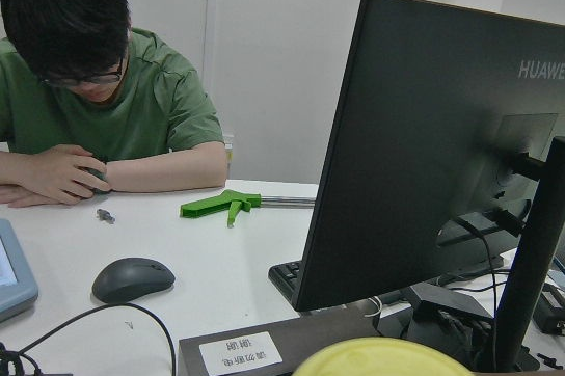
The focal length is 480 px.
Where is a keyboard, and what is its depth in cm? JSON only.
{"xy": [283, 274], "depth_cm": 75.4}
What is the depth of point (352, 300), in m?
0.528
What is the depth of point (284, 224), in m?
0.930
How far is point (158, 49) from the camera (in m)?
1.070
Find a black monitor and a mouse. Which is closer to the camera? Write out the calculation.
Black monitor: pixel (458, 96), depth ≈ 46.2 cm
Mouse: pixel (126, 279), depth ≈ 66.3 cm
Depths: 46.2 < 66.3
Closer: black monitor
